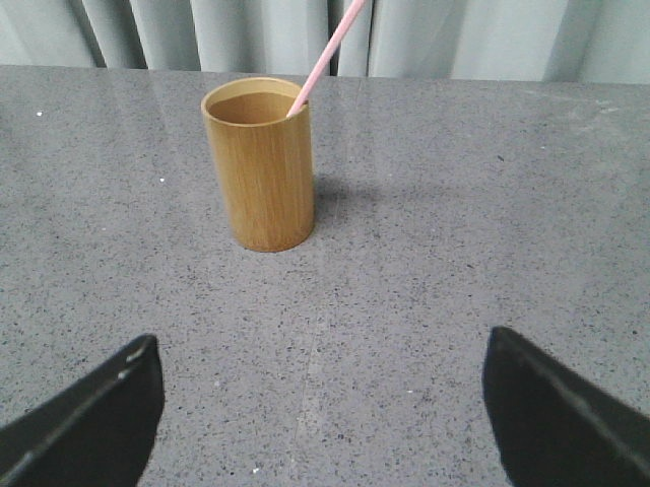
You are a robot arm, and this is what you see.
Judging by eye, the thin pale pink chopstick located at (325, 56) is 35.2 centimetres from the camera.
The straight-line distance between the tan bamboo cylinder located at (261, 163) and the point at (301, 280) is 10.4 centimetres.
Looking through the camera, the tan bamboo cylinder located at (261, 163) is about 37.5 centimetres away.
The point at (343, 215) has a depth from the camera of 47.6 centimetres.
From where the picture was taken, the point at (131, 198) is about 50.5 centimetres away.
In the depth comparison of the point at (301, 280) and the point at (147, 60), the closer one is the point at (301, 280).
